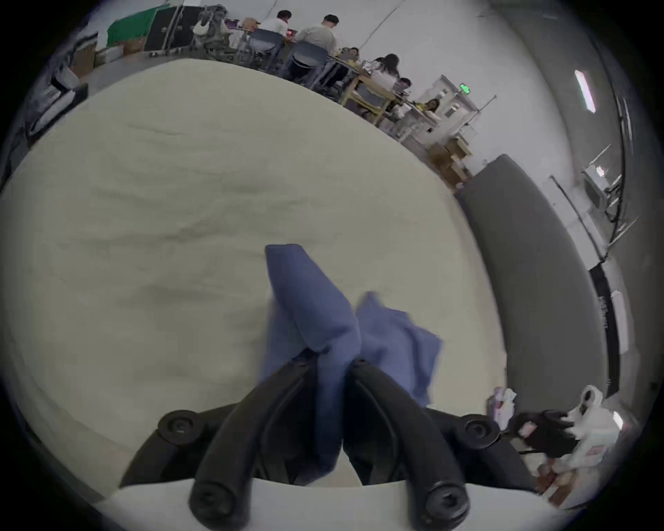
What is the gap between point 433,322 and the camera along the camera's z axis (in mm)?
397

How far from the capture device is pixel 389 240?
17.02 inches

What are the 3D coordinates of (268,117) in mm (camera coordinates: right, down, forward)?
(-180, -418, 430)

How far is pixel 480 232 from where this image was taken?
2.977ft

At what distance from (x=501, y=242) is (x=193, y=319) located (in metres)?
1.21

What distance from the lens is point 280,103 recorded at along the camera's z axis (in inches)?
20.40

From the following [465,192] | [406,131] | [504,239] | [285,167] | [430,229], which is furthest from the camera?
[406,131]

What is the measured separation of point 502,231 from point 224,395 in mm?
1233

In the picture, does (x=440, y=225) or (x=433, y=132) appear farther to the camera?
(x=433, y=132)

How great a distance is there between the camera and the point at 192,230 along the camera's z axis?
215 millimetres

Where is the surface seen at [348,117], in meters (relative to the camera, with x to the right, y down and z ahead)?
(0.080, -0.727, 0.781)

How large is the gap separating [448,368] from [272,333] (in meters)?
0.40

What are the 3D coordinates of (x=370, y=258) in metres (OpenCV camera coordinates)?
(0.072, -0.015, 0.369)

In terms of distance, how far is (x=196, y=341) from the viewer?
0.17m

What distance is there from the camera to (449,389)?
0.34 m

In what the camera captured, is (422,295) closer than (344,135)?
Yes

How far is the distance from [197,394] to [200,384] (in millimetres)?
12

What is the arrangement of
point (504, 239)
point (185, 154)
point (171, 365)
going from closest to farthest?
1. point (171, 365)
2. point (185, 154)
3. point (504, 239)

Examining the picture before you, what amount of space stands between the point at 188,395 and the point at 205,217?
0.739ft

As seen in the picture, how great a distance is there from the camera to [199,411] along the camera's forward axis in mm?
136

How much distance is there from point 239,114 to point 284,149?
0.630 feet

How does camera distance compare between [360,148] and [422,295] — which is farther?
[360,148]

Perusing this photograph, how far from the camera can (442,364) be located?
356mm
